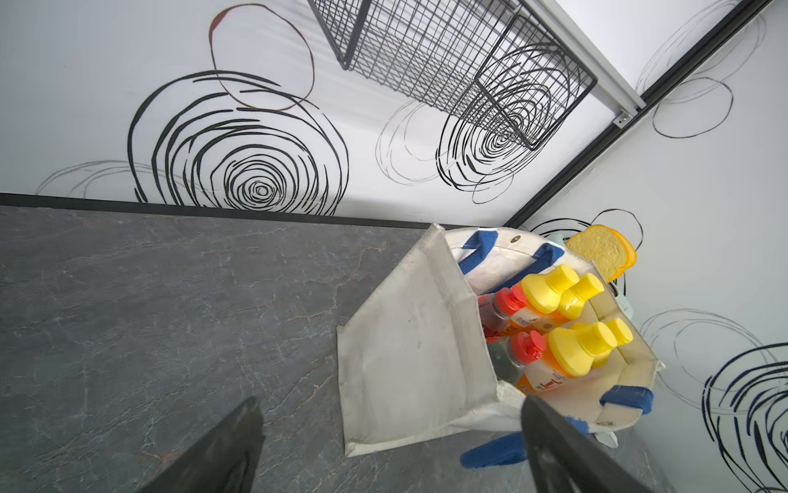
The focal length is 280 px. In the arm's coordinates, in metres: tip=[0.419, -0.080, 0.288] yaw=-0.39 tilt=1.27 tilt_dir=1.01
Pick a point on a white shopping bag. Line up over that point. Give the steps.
White shopping bag: pixel (422, 389)
Spot straight below the gripper: (258, 486)
Gap right in the picture ~ 0.095 m
Gap up in the picture ~ 0.054 m
Picture right, in the arm's axes = (cos(yaw), sin(yaw)) = (cos(-0.39), sin(-0.39)) = (0.925, -0.380)
Picture up, in the arm's axes = (-sin(yaw), cos(yaw)) = (0.380, 0.925)
Move = gap right * picture right + gap up * picture up = 0.095 * (0.925, -0.380) + 0.054 * (0.380, 0.925) = (0.108, 0.014) m
Target = tip + move = (0.419, -0.080) + (0.108, 0.014) = (0.527, -0.066) m
Distance to move = sqrt(0.108**2 + 0.014**2) = 0.109 m
Lined up before moving (within 0.02 m)? 0.109 >= 0.02, so no
